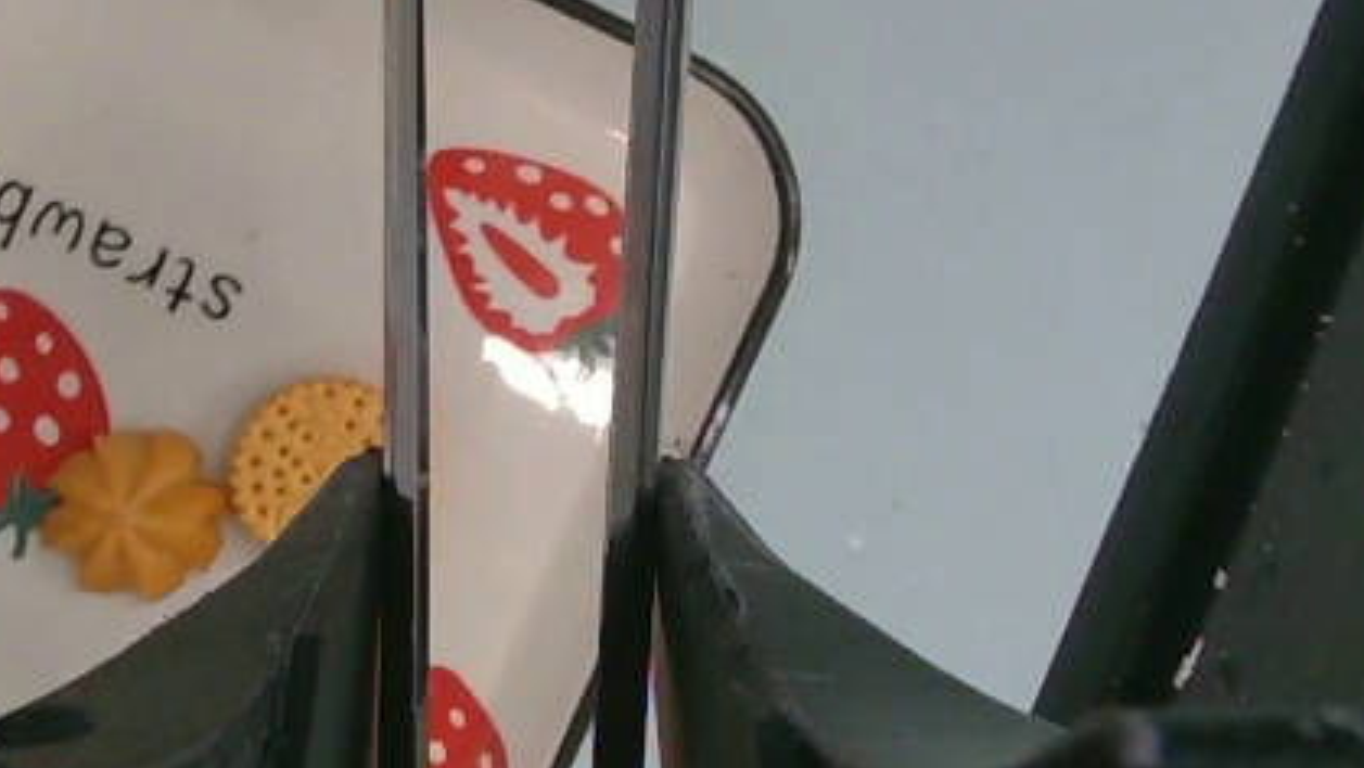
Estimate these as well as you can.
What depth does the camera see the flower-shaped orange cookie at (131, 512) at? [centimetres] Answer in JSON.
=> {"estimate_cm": 30.3}
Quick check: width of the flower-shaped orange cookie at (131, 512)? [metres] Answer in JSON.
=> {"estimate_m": 0.035}
